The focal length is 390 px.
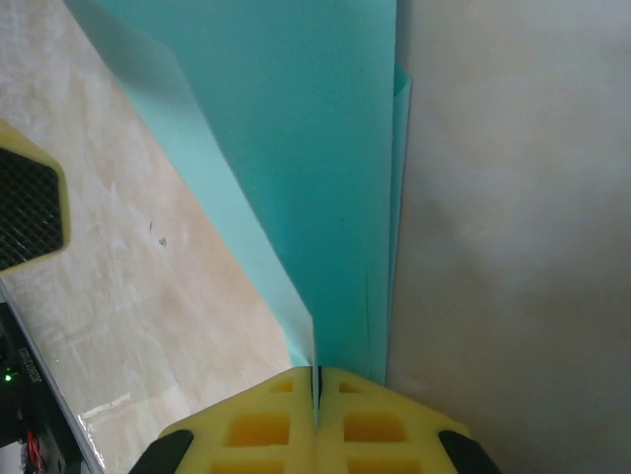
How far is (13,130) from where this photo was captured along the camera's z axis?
0.075 meters

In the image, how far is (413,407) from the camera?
0.230 feet

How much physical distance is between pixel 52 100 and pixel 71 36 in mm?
44

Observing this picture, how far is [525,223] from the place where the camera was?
0.062 metres

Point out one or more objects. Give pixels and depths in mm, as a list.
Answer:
- turquoise sheet (297, 147): 87 mm

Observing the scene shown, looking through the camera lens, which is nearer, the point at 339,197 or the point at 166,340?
the point at 339,197

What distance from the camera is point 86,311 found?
0.702ft

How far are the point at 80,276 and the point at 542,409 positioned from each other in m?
0.224

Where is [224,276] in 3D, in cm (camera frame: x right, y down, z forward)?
(-2.8, 1.1, 12.0)

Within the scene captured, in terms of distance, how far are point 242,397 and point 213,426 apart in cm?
1.0

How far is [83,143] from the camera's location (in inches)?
7.20

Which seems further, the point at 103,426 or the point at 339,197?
the point at 103,426

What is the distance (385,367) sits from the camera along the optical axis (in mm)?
84

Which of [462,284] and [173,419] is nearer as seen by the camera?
[462,284]

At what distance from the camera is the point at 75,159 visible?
0.632ft

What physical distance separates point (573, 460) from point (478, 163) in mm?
51

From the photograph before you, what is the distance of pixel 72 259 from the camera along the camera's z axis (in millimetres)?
217

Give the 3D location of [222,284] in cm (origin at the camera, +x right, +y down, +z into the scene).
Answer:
(-2.9, 1.4, 12.1)
